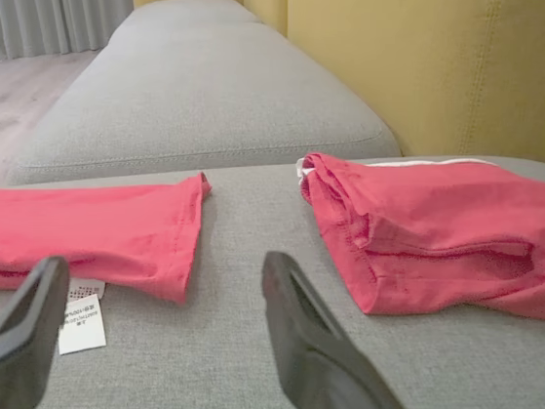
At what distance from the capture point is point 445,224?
303 millimetres

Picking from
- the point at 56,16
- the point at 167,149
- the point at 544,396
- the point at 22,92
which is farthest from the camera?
the point at 56,16

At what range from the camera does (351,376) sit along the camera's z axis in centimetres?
7.8

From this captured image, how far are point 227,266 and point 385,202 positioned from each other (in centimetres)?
10.1

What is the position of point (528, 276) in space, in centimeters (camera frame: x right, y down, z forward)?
(13.2, 3.9, 28.4)

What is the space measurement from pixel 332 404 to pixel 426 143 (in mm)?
643

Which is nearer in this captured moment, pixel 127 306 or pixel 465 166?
pixel 127 306

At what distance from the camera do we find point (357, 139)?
677mm

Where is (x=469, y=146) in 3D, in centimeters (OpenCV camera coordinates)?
(22.7, -6.7, 64.0)

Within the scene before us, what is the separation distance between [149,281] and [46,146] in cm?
46.8

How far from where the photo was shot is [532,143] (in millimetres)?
624

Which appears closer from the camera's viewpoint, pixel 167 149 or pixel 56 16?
pixel 167 149

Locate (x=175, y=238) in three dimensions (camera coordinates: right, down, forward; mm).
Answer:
(-60, 21, 291)

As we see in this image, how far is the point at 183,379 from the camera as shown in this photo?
226 millimetres

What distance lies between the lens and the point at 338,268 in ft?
0.98

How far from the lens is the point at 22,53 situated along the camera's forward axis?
348.8cm

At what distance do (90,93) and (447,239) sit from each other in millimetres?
701

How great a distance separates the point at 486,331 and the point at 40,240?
0.823ft

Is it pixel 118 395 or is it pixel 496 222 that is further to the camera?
pixel 496 222

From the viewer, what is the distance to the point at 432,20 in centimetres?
65.9

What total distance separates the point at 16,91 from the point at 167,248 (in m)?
2.64

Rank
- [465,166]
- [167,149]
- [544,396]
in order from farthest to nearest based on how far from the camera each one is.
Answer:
[167,149] > [465,166] > [544,396]

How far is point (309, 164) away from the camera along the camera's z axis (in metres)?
0.37
